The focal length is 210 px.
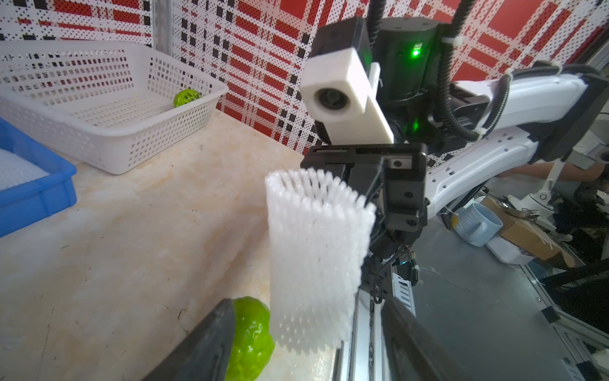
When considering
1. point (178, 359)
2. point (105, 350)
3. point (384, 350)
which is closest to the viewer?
point (178, 359)

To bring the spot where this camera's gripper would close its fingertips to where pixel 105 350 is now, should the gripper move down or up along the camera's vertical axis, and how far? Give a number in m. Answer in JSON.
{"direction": "down", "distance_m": 0.100}

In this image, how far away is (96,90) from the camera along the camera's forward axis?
468 mm

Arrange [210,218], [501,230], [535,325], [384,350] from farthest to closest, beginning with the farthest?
[501,230] → [535,325] → [210,218] → [384,350]

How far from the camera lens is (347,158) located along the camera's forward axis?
0.17 meters

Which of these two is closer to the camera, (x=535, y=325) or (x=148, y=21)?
(x=535, y=325)

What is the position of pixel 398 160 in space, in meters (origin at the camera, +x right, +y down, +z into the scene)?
(0.071, -0.020, 0.168)

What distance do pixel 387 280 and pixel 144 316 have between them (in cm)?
37.3

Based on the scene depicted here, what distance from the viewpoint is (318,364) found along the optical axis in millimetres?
275

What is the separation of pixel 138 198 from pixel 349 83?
383 millimetres

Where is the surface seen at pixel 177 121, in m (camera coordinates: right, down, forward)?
(-0.253, -0.121, 0.416)

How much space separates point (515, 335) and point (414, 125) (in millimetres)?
502

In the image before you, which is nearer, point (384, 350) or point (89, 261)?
point (89, 261)

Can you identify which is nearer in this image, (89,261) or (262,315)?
(262,315)

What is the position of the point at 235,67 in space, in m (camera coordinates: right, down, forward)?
(-0.227, -0.354, 0.669)

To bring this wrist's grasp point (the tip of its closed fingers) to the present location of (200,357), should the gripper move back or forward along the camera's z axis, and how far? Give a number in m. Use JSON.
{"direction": "back", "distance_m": 0.029}

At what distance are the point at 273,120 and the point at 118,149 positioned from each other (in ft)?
1.52

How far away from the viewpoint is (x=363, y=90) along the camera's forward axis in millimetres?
124

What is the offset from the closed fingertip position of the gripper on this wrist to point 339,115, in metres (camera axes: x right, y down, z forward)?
(0.020, -0.093, 0.039)

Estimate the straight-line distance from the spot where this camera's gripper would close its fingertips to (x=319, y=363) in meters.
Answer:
0.24

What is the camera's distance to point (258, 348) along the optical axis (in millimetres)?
209

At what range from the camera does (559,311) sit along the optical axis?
20.12 inches

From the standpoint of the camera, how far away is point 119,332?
0.738 ft

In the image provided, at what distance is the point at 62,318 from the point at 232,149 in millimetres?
395

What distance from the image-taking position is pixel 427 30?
17.2 cm

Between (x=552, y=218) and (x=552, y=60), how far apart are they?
101.6 cm

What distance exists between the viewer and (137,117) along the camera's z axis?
48.6 centimetres
